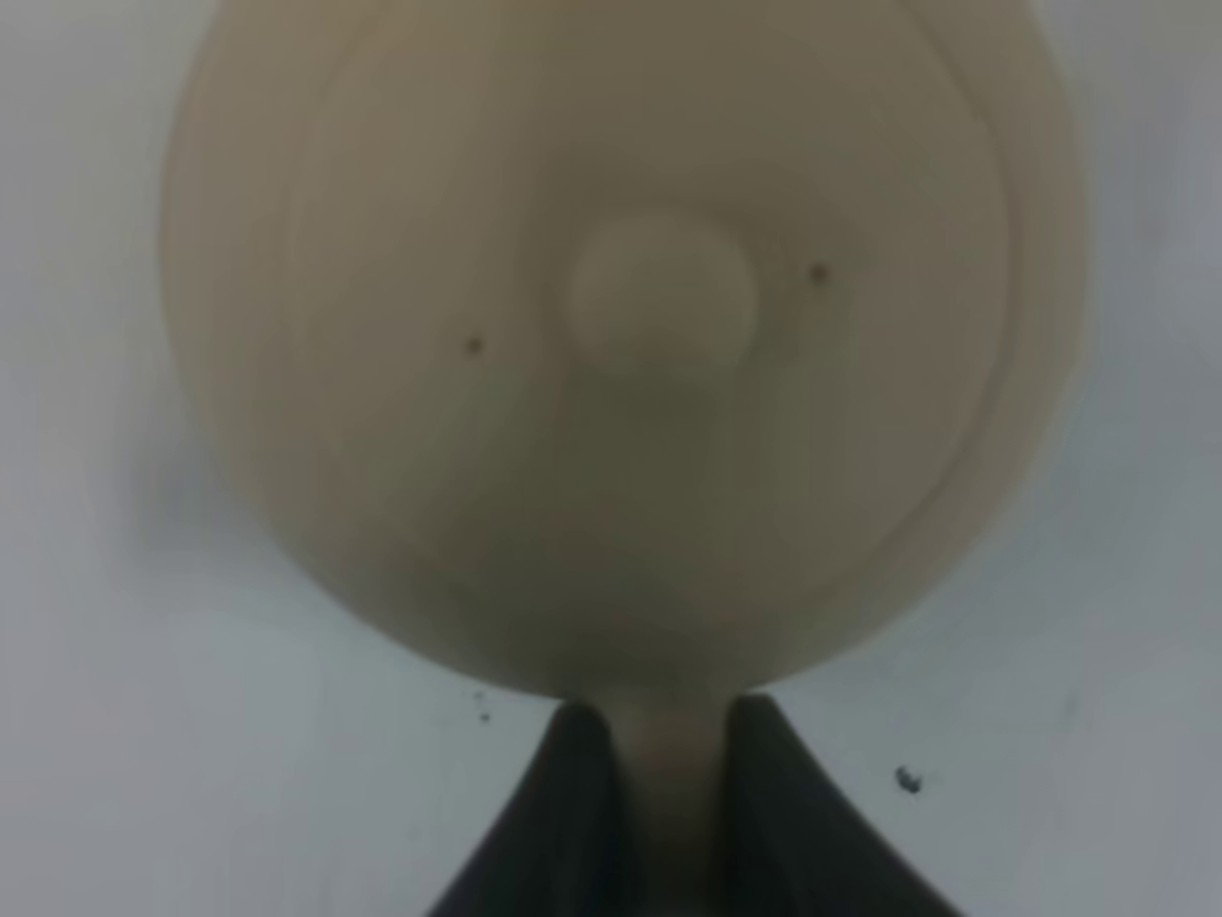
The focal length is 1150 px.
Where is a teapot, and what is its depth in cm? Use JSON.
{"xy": [631, 344], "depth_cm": 14.6}
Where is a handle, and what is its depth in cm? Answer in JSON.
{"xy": [665, 803], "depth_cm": 10.7}
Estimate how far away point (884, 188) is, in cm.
14.6
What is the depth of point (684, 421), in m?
0.148
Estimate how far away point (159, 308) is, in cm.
14.9
